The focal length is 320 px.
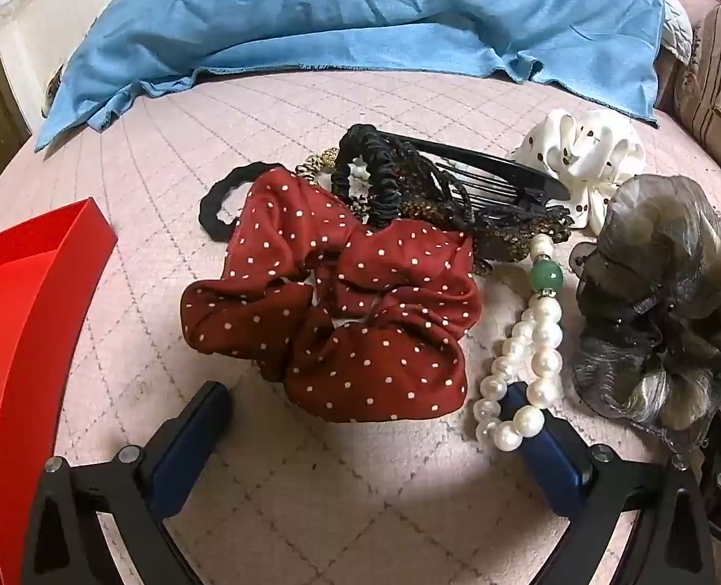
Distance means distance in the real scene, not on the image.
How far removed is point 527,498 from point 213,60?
0.506m

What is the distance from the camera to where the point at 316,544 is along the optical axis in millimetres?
78

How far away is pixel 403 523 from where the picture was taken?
0.082 meters

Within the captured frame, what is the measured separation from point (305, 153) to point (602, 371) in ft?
0.640

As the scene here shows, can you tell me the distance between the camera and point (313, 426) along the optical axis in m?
0.101

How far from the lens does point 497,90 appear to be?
0.249 metres

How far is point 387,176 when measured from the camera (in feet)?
0.347

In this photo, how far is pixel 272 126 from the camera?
21.1 cm

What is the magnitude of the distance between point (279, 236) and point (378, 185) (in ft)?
0.129

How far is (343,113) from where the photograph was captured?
217 millimetres

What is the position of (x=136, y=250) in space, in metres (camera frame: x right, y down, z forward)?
(-0.128, -0.024, 0.150)

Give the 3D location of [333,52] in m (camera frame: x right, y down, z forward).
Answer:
(-0.032, -0.273, 0.289)

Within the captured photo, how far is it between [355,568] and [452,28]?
477 mm

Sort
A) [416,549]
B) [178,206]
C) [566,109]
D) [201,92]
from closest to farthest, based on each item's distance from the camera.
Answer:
[416,549], [178,206], [566,109], [201,92]

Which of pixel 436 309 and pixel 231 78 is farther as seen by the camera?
pixel 231 78

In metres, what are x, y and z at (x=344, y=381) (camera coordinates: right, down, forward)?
(-0.004, 0.024, 0.085)

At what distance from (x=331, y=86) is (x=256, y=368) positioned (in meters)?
0.260

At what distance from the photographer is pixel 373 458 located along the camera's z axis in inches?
3.73

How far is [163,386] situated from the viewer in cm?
10.8

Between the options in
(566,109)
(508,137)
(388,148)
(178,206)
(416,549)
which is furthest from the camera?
(566,109)

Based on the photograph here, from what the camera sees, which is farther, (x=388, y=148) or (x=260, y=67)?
(x=260, y=67)

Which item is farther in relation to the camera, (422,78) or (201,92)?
(201,92)

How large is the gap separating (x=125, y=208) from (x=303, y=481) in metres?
0.204
